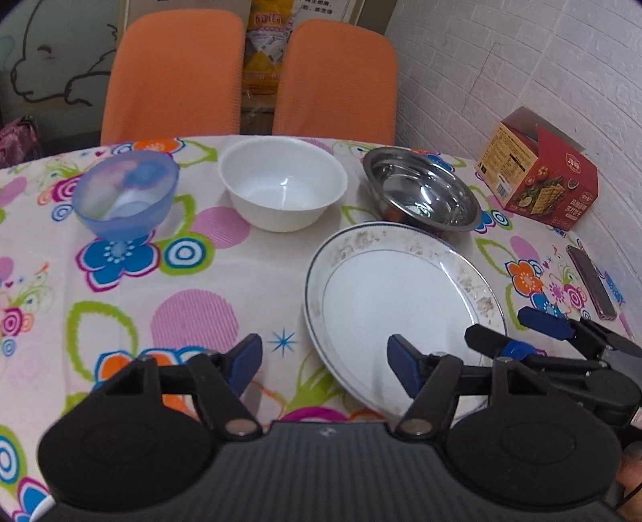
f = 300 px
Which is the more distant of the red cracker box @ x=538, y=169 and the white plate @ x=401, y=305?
I'd go with the red cracker box.

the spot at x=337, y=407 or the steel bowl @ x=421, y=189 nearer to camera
Closer: the spot at x=337, y=407

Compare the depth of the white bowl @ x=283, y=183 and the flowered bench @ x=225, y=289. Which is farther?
Probably the white bowl.

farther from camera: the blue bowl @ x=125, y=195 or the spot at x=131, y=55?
The more distant is the spot at x=131, y=55.

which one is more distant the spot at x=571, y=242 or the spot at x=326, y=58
Looks like the spot at x=326, y=58.

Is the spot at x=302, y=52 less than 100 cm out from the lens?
yes

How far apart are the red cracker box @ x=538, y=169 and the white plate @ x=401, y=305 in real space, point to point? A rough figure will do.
I get 33 cm.

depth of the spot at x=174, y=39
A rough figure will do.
Looks like 48 cm.

